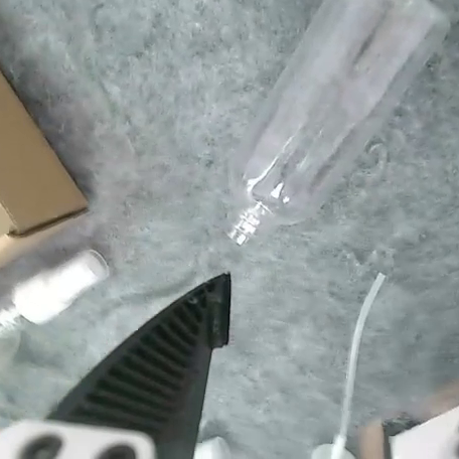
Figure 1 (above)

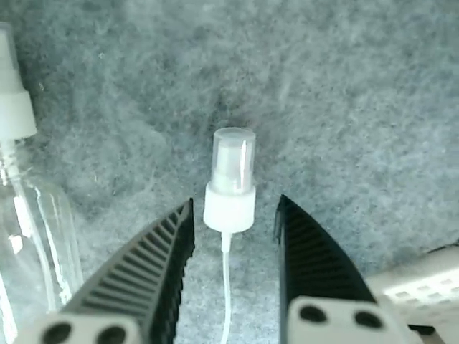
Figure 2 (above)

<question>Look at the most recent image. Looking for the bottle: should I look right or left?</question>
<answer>left</answer>
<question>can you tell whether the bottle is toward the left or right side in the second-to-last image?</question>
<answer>right</answer>
